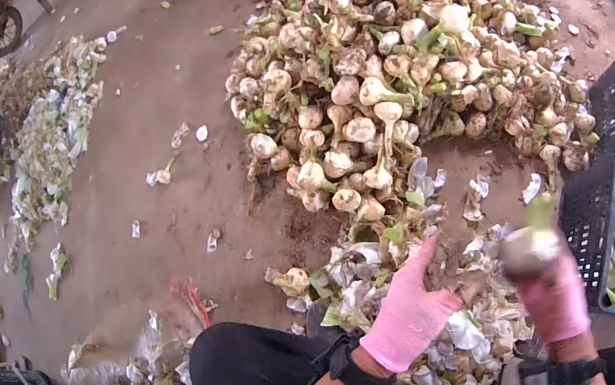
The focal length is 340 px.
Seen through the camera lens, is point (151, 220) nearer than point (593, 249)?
No

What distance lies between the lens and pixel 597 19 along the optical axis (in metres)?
0.71

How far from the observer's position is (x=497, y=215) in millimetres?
646

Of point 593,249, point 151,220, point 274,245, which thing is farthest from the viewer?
point 151,220

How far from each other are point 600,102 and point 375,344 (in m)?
0.81

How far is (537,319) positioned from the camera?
304 millimetres

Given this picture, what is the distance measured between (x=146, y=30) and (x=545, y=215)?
4.547 feet

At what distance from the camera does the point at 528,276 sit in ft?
1.03

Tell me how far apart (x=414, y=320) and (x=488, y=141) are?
22.85 inches

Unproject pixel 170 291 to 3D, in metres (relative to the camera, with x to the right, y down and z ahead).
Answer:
(-0.342, 0.234, 0.753)

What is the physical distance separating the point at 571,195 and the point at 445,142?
12.61 inches

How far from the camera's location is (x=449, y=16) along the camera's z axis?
1.779 feet

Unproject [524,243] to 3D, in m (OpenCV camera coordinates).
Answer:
(0.230, 0.059, 0.308)

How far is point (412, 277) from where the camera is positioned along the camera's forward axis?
28.5cm

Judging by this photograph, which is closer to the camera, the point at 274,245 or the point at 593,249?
the point at 593,249

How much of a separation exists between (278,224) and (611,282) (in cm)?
72.5

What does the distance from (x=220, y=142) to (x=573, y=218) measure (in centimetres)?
85.0

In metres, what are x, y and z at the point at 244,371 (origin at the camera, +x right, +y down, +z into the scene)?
(-0.075, 0.182, 0.315)

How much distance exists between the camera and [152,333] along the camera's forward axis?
75.1 cm

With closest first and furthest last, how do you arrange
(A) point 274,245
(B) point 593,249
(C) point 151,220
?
(B) point 593,249
(A) point 274,245
(C) point 151,220

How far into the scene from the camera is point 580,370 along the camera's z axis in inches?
9.61

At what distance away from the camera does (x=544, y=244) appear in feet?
0.98
